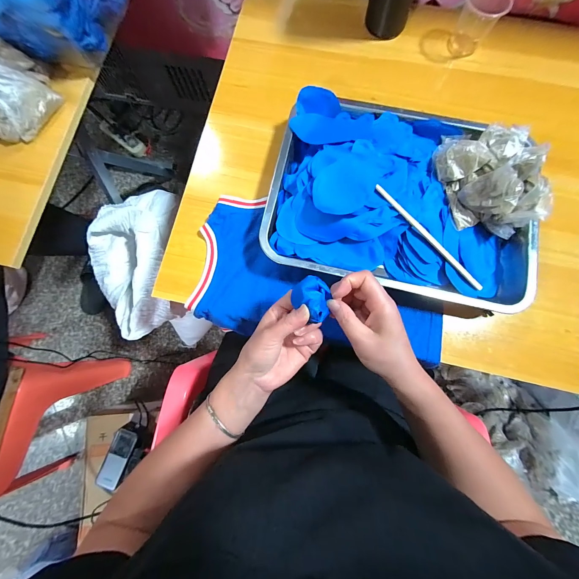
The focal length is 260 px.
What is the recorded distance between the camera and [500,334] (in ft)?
1.223

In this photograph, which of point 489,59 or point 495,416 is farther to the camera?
point 495,416

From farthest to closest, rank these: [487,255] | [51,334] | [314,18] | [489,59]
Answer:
[51,334] → [314,18] → [489,59] → [487,255]

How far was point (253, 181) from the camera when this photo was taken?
0.424 metres

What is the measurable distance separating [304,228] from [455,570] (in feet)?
1.090

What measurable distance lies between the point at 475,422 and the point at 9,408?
87.4 centimetres

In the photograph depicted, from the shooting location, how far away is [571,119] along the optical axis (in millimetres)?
449

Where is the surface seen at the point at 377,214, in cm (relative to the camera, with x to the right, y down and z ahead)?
(11.6, -10.1, 34.6)

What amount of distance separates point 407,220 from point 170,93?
126.1cm

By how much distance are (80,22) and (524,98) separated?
0.741 metres

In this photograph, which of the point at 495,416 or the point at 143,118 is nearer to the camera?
the point at 495,416

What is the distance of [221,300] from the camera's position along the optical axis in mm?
380

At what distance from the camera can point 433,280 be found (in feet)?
1.210

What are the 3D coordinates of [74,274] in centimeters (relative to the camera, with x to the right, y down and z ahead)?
(-78.4, -5.7, 96.7)

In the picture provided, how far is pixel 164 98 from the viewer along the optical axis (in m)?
1.126

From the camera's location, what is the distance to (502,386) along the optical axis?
0.764m

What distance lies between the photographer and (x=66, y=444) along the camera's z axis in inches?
34.75

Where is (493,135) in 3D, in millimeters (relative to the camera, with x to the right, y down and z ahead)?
(286, -217, 366)

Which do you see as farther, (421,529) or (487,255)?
(487,255)

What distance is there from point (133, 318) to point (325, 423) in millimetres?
482

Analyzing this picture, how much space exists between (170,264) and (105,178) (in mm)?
492

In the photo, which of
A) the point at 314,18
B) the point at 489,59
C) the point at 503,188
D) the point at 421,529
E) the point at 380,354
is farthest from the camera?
the point at 314,18

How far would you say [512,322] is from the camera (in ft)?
1.229
